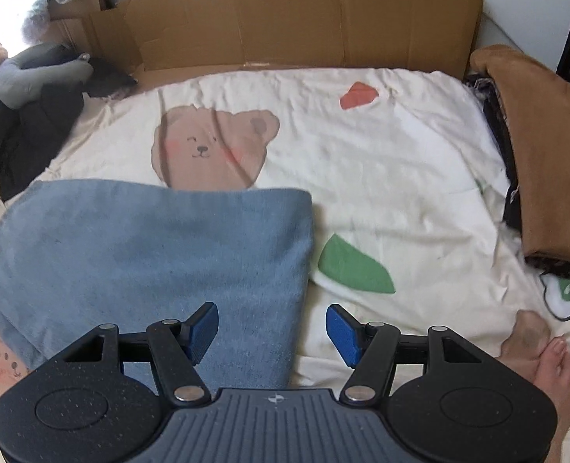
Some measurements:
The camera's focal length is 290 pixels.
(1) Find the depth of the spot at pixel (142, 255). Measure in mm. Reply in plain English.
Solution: Along the camera's viewing axis, the spot at pixel (142, 255) is 296 mm out.
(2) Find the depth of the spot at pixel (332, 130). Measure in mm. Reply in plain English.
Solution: Along the camera's viewing axis, the spot at pixel (332, 130) is 381 mm out.
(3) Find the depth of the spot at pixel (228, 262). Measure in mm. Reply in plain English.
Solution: Along the camera's viewing axis, the spot at pixel (228, 262) is 280 mm out.
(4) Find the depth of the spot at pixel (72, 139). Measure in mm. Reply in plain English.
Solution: Along the camera's viewing axis, the spot at pixel (72, 139) is 446 mm out.
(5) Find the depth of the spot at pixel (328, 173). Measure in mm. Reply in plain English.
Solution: Along the camera's viewing axis, the spot at pixel (328, 173) is 341 mm out.
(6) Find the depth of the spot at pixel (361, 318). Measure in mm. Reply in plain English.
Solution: Along the camera's viewing axis, the spot at pixel (361, 318) is 240 mm out.
